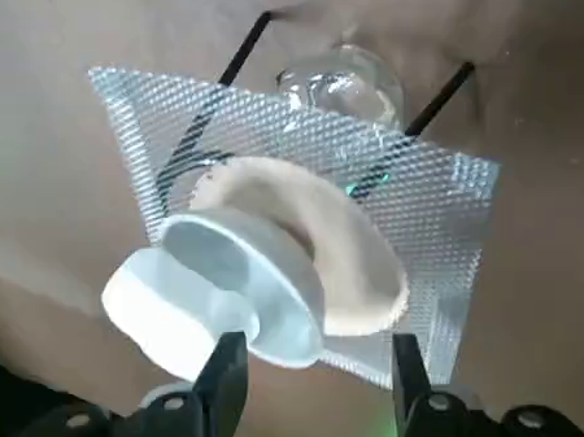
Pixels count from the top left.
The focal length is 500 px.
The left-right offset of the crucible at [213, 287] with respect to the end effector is 3.0 centimeters to the left.
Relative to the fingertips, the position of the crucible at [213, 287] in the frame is higher.
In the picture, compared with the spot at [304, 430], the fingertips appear higher.
